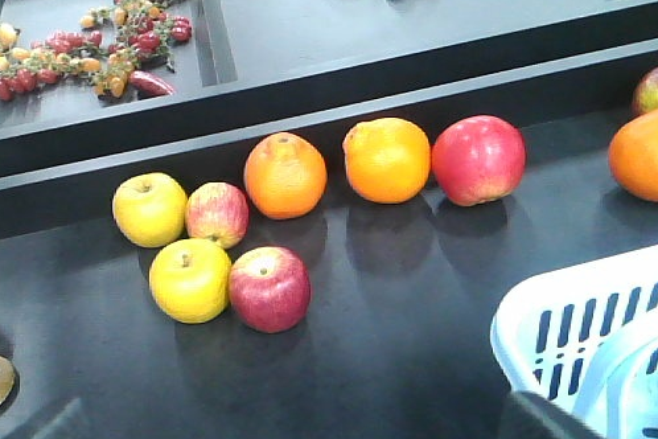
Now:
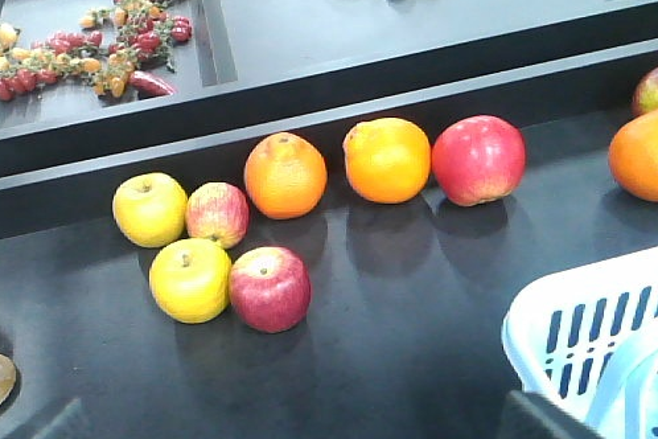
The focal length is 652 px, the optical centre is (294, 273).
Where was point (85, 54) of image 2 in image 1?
[85, 54]
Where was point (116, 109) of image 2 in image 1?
[116, 108]
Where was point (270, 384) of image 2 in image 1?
[269, 384]
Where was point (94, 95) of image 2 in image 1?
[94, 95]
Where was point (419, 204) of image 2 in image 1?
[419, 204]
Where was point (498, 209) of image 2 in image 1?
[498, 209]
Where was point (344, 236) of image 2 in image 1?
[343, 235]
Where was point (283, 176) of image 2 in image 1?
[283, 176]
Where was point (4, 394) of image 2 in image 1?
[2, 396]
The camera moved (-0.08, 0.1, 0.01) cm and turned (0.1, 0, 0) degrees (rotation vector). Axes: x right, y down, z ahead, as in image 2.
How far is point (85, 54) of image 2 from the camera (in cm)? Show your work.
Same point in image 1: (85, 54)
Lens distortion: small
Without the rotation = (85, 54) rotated by (-0.1, 0, 0) degrees = (85, 55)
Disparity in y = 55 - 54 = 1 px, too small to triangulate
Depth ~ 104.6 cm
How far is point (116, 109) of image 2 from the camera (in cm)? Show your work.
Same point in image 1: (116, 108)
Lens distortion: small
Without the rotation = (116, 108) rotated by (-0.1, 0, 0) degrees = (116, 109)
Disparity in x = 116 - 116 = 0 px, too small to triangulate
Depth ~ 81.5 cm
